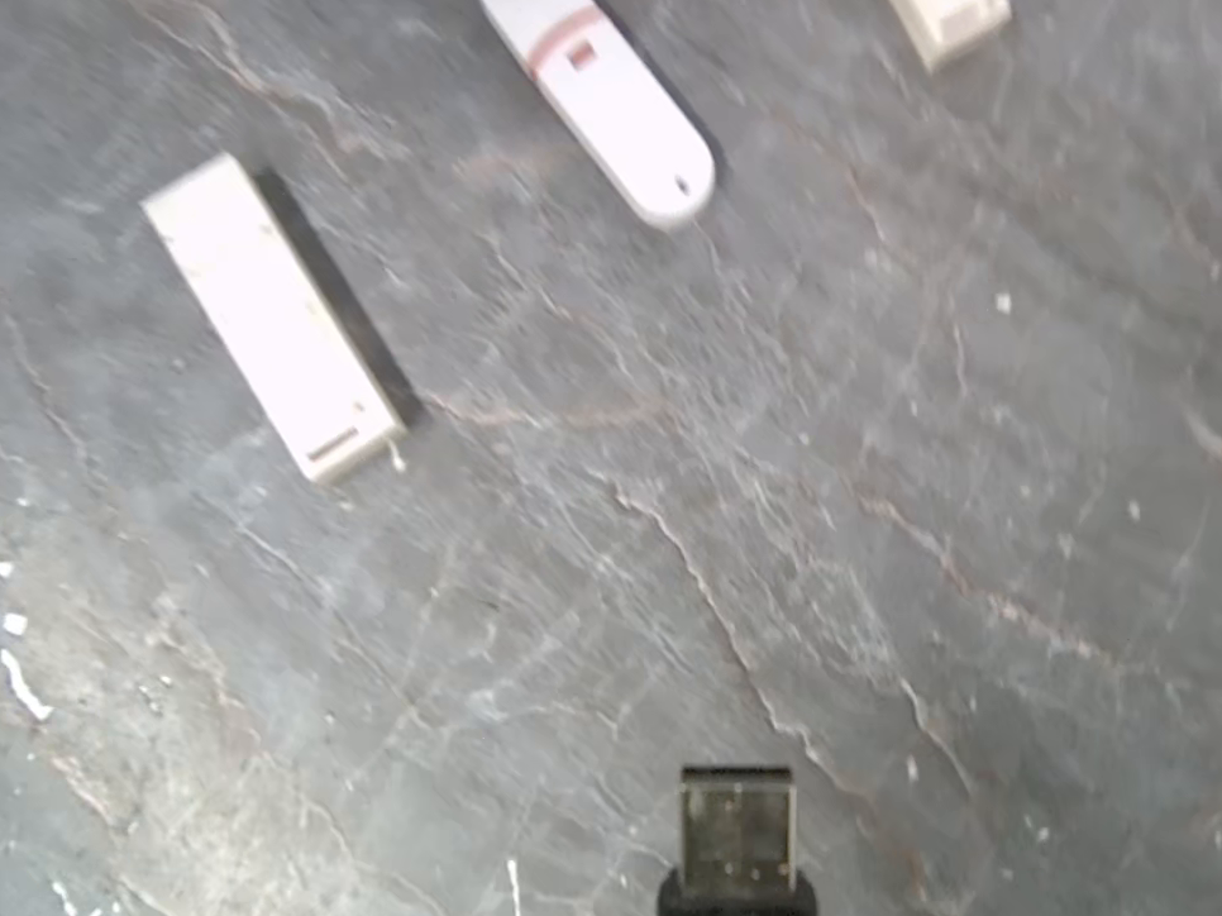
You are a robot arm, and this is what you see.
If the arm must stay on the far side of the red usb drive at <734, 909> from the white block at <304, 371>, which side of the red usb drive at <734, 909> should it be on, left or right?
right
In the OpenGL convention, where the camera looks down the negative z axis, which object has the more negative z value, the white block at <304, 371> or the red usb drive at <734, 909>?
the white block
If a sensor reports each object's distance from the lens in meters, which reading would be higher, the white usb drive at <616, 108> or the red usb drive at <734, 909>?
the white usb drive
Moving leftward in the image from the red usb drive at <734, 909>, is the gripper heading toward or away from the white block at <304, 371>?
toward
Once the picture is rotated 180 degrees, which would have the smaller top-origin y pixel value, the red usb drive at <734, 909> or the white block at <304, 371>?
the red usb drive
